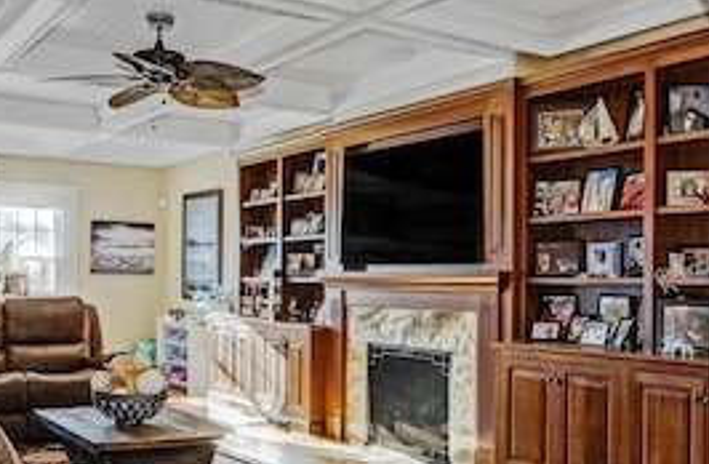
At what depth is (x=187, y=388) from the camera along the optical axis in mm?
8485

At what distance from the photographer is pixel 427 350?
18.7ft

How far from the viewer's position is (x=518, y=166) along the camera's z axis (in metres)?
5.25

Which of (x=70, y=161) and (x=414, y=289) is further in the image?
(x=70, y=161)

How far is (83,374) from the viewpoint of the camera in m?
6.25

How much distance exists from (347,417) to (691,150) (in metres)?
3.03

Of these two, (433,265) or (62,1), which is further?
(433,265)

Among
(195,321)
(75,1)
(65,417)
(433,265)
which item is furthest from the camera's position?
(195,321)

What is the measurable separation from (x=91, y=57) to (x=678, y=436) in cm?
409

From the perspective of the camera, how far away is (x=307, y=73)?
612 centimetres

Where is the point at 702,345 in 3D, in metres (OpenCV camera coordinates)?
(1.68, 0.56, 4.35)

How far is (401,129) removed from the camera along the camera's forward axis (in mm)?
6102

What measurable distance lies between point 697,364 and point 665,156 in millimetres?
1150

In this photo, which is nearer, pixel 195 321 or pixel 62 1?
pixel 62 1

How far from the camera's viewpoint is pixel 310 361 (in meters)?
6.54

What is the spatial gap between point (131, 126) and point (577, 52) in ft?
11.9

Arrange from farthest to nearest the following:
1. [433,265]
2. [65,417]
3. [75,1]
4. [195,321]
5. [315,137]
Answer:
[195,321] → [315,137] → [433,265] → [65,417] → [75,1]

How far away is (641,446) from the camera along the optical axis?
13.9 feet

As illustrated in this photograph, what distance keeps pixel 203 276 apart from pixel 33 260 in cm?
186

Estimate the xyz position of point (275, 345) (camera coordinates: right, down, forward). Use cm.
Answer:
(-66, 93, 698)

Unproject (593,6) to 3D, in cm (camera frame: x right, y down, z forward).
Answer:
(121, -115, 469)

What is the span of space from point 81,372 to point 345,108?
279 cm

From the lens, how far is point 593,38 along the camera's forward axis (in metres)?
4.83
